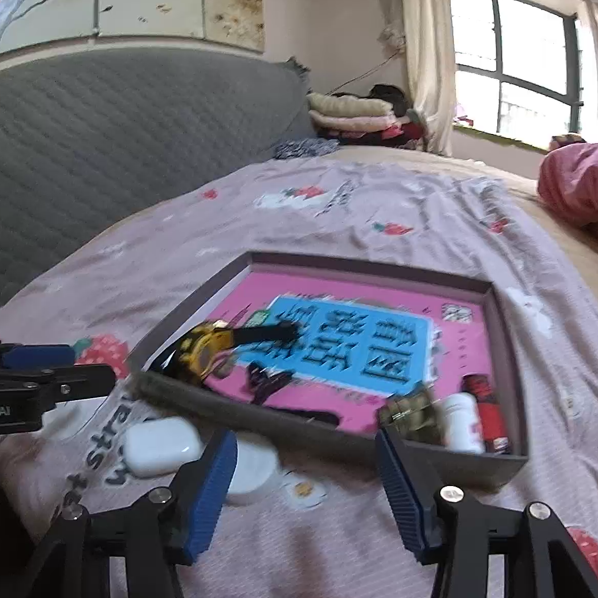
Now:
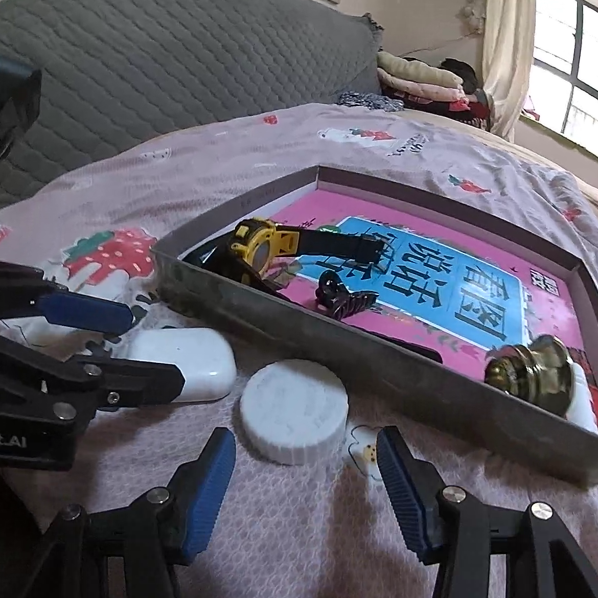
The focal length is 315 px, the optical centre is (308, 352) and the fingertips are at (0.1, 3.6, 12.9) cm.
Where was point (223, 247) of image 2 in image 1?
[176, 356]
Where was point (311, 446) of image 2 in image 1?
[253, 491]
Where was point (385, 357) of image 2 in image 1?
[296, 426]
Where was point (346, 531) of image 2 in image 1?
[298, 548]
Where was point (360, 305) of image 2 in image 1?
[280, 384]
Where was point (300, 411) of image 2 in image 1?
[244, 467]
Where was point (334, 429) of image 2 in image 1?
[266, 478]
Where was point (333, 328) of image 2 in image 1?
[256, 413]
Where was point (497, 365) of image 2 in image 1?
[380, 414]
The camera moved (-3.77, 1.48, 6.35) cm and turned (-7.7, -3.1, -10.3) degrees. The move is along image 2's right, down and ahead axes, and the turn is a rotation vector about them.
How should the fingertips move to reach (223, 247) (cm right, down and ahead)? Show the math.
In image 1: (176, 356)
Lens distortion: too large to triangulate
Depth ≈ 16.5 cm
Right of the camera ≈ -4.7 cm
Down from the camera ≈ -5.9 cm
From the fingertips = (right, down, depth) - fingertips = (-4.7, -5.9, 16.5) - (0.1, 3.6, 12.9) = (-4.8, -9.5, 3.6) cm
Between the fingers? no
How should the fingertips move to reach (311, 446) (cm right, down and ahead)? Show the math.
In image 1: (253, 491)
Lens distortion: too large to triangulate
Depth ≈ 12.7 cm
Right of the camera = (x - centre x) × depth / focal length = (311 - 308) × 12.7 / 315 = 0.1 cm
Down from the camera = (y - centre y) × depth / focal length = (446 - 352) × 12.7 / 315 = 3.8 cm
From the fingertips = (right, down, depth) - fingertips = (0.1, 3.8, 12.7) - (0.1, 3.6, 12.9) = (0.0, 0.2, -0.2) cm
Between the fingers? yes
